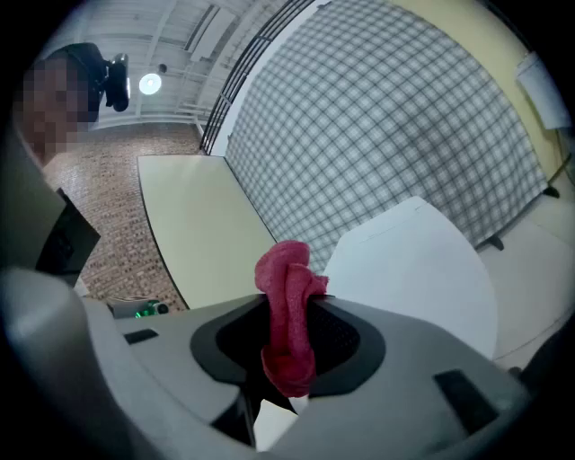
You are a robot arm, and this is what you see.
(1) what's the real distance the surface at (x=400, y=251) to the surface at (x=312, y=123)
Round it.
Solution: Roughly 74 centimeters in a straight line.
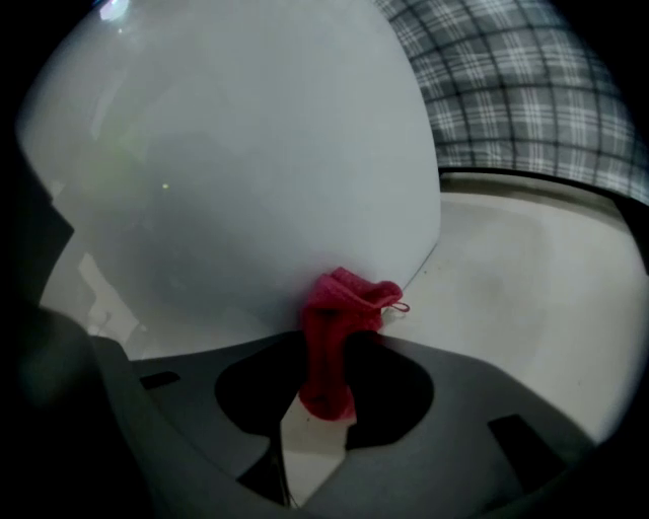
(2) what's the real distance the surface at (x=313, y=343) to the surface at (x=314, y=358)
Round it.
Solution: Roughly 1 centimeter in a straight line.
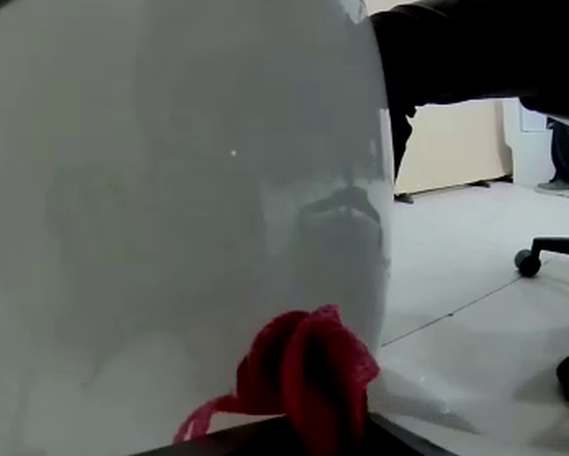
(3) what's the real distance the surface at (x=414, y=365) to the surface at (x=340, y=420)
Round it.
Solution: Roughly 34 centimeters in a straight line.
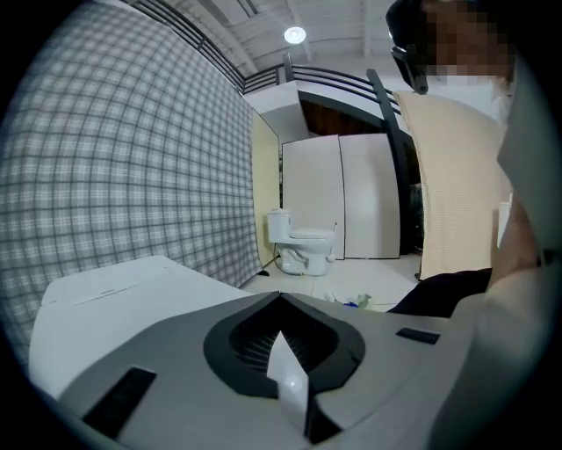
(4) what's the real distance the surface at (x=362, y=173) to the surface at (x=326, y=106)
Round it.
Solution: Roughly 143 centimeters in a straight line.
